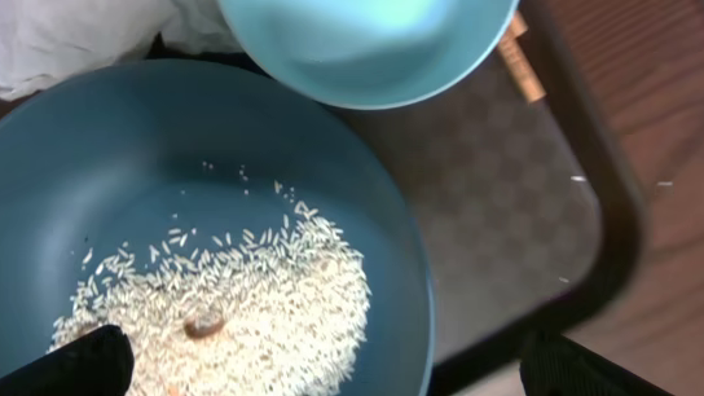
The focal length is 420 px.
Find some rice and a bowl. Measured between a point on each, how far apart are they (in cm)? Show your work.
Rice: pixel (246, 378), depth ≈ 20.5 cm
Bowl: pixel (366, 35), depth ≈ 20.5 cm
Gap across the image ≈ 17.8 cm
Depth gap = 20.5 - 20.5 = 0.0 cm
Straight-line distance = √(gap across the image² + depth gap²) = √(17.8² + 0.0²) = 17.8 cm
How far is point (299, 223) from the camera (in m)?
0.204
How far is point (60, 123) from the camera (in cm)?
16.3
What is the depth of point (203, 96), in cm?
17.1
